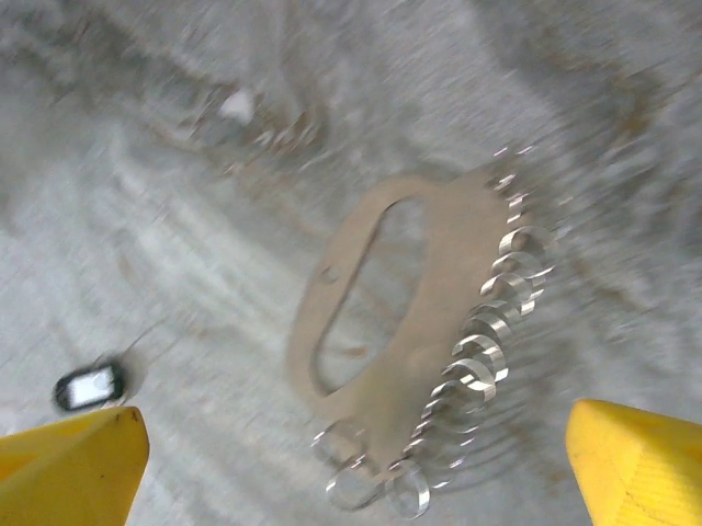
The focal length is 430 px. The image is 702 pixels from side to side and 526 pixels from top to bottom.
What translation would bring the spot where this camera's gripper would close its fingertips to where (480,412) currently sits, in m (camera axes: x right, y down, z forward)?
(0.055, 0.030, 0.094)

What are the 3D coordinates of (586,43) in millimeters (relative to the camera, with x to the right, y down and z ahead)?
(110, -104, 199)

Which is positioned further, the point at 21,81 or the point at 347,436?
the point at 21,81

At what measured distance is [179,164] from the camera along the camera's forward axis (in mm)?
245

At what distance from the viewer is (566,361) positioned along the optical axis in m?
0.18

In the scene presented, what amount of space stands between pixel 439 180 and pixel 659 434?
0.15 metres

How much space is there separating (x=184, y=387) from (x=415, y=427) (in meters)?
0.12

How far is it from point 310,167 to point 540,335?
0.14m

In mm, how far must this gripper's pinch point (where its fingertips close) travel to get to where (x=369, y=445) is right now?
115

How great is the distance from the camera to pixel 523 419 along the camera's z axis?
0.18m

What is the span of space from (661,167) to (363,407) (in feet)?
0.56

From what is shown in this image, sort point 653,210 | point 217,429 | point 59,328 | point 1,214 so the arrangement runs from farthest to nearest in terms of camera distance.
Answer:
point 1,214 > point 59,328 > point 217,429 > point 653,210

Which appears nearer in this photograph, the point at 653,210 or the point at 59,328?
the point at 653,210

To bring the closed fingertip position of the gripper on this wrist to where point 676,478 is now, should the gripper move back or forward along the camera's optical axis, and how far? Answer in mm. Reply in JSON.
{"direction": "back", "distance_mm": 29}

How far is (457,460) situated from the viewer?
0.19m

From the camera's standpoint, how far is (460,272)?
0.650ft

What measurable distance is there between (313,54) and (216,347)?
16.7 centimetres

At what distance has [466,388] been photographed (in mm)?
190

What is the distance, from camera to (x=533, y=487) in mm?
178

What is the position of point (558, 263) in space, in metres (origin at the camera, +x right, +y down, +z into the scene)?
(0.091, 0.000, 0.188)

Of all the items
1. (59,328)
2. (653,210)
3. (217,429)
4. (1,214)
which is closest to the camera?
(653,210)

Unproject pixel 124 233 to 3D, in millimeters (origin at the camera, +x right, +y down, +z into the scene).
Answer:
(-132, -17, 247)

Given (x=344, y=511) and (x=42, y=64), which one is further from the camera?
(x=42, y=64)

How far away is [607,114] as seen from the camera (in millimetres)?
192

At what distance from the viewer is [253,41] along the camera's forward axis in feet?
0.80

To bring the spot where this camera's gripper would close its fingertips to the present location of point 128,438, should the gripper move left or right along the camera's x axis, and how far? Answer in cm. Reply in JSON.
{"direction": "left", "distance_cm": 4.8}
